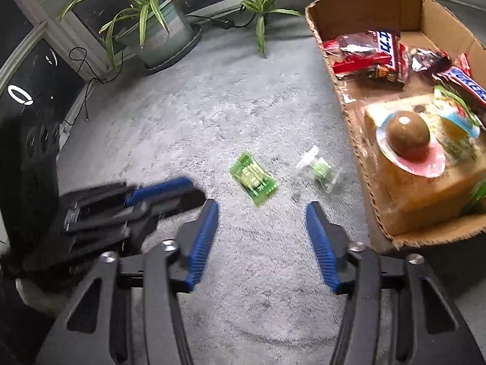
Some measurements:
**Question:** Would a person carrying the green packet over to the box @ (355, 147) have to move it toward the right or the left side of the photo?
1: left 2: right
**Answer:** 2

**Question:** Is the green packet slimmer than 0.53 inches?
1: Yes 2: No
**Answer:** 2

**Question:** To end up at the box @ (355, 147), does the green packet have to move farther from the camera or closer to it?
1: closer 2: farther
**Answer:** 1

